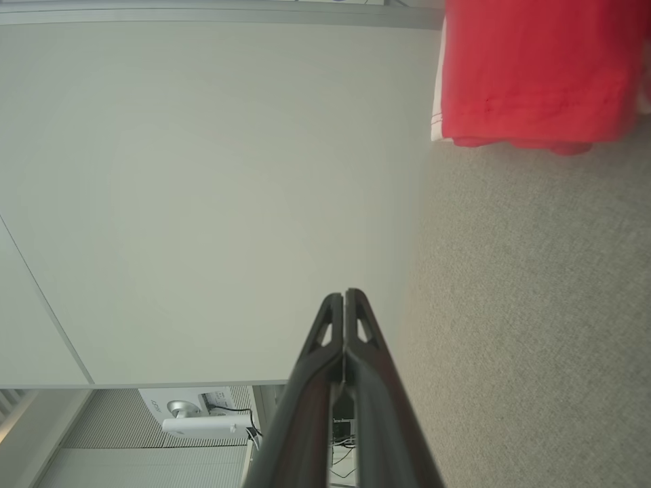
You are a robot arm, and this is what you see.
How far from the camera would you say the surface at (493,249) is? About 228 millimeters.
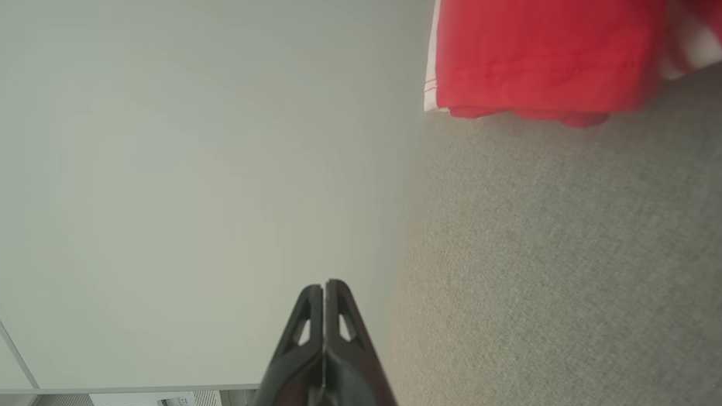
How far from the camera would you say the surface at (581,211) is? About 181 millimeters.
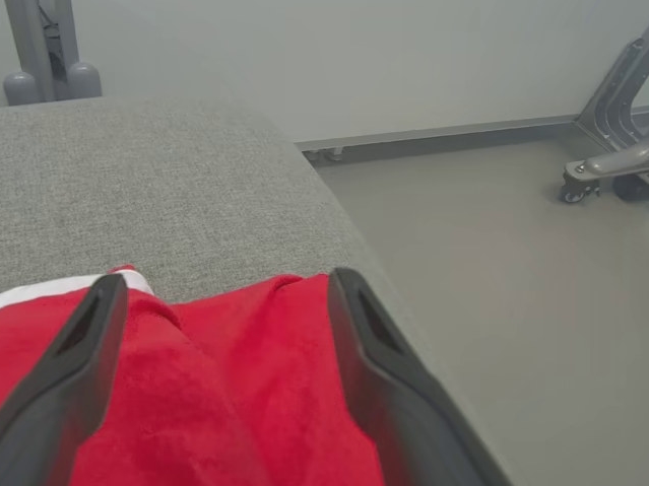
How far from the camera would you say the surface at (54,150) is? About 284 millimeters.
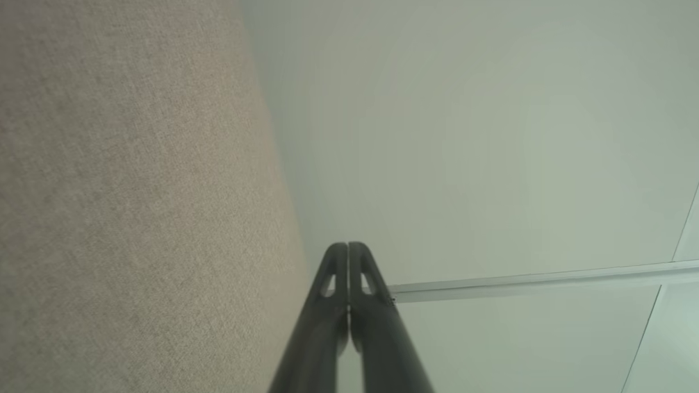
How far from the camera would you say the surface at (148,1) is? About 224 millimeters.
